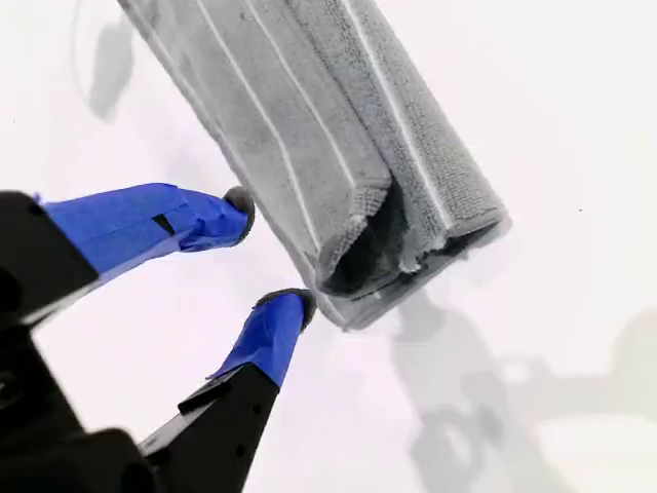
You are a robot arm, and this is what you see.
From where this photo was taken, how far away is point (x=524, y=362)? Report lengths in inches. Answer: roughly 8.2 inches
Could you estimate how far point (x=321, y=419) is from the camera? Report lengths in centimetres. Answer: roughly 28.2 centimetres
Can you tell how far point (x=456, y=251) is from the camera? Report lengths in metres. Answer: roughly 0.219 metres
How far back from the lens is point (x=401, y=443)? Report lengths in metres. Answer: roughly 0.250 metres
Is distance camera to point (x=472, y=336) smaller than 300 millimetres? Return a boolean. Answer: true
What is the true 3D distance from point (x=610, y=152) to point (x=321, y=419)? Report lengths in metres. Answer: roughly 0.208 metres
